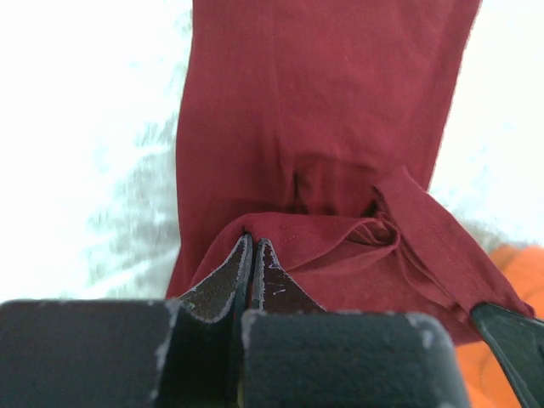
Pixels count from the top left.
From this vantage point, how far off is the grey marbled tabletop at <127, 212> in cm?
Answer:
20.8 centimeters
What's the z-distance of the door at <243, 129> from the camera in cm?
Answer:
not in the image
For this image, determine the depth of the spot at pixel <482, 42>. I need it in cm.
Answer:
31.5 centimeters
Depth estimate for the spot at pixel <420, 311>, please. I need it in cm.
Answer:
21.9 centimeters
